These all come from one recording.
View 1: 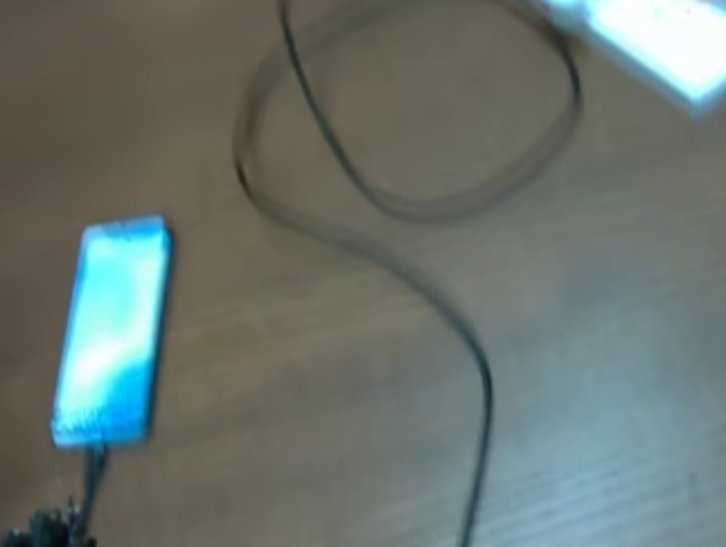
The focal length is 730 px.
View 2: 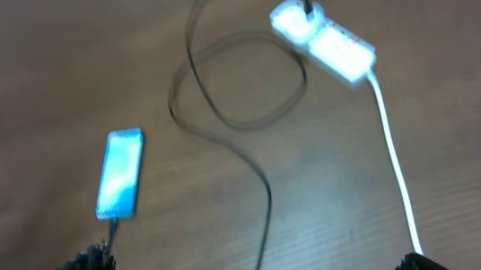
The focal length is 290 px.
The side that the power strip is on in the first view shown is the right.
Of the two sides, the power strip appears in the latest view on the right.
